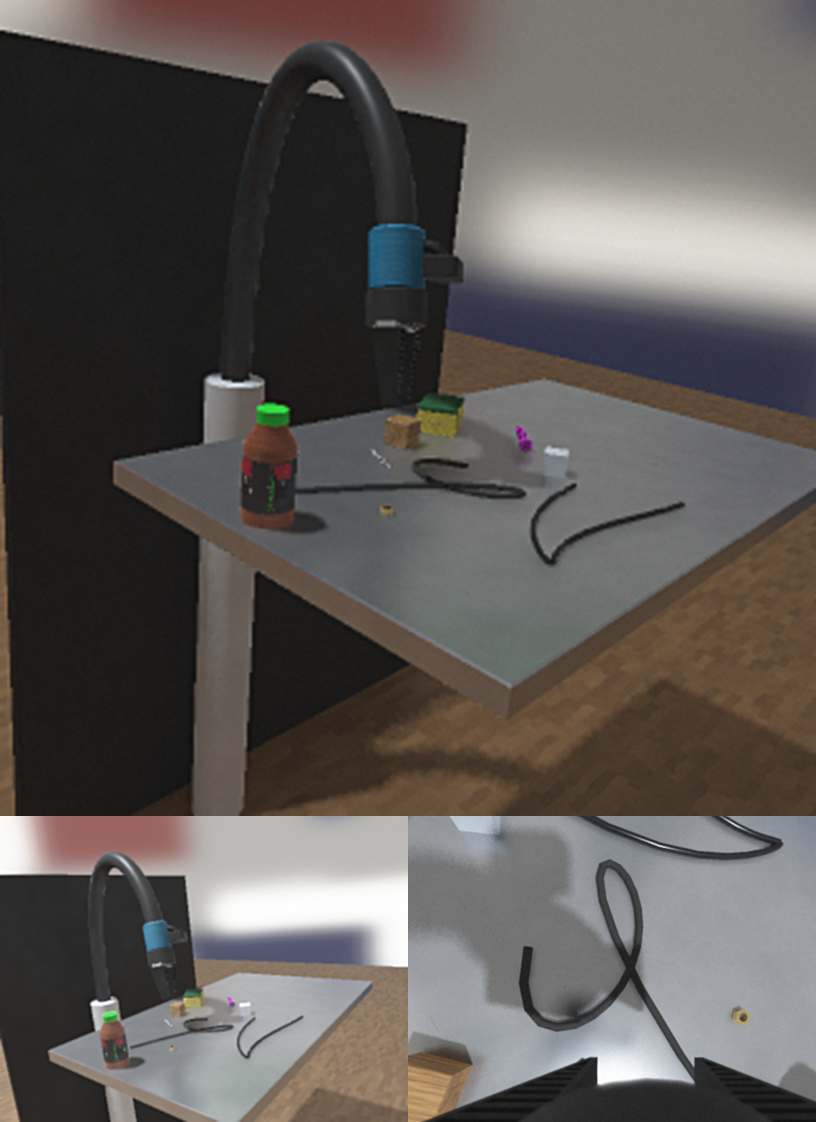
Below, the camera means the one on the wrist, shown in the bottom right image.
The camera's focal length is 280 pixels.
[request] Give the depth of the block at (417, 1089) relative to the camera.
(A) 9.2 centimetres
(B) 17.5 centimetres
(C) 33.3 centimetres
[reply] B
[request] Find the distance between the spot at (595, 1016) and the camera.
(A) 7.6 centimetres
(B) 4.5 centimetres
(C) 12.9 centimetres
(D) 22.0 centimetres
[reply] D
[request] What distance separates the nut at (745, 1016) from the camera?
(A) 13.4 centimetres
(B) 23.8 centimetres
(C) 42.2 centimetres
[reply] B
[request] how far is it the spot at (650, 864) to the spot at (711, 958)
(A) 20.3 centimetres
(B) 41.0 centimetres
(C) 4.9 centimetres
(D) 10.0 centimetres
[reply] D
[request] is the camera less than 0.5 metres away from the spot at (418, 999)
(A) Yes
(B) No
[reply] A
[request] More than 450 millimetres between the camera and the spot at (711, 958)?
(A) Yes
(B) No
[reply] B
